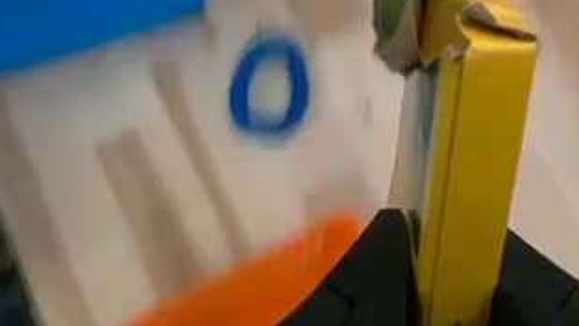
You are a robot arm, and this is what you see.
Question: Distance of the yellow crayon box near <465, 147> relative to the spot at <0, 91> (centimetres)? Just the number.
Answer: 33.6

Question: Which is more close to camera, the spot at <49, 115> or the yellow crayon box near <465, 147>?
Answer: yellow crayon box near <465, 147>

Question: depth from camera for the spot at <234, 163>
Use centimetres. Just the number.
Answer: 33.9

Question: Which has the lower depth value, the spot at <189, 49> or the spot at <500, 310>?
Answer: spot at <500, 310>

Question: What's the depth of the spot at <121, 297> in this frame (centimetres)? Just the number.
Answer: 32.8

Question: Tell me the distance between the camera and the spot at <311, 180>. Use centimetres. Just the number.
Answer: 33.6

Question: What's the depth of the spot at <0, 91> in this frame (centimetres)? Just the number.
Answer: 34.9

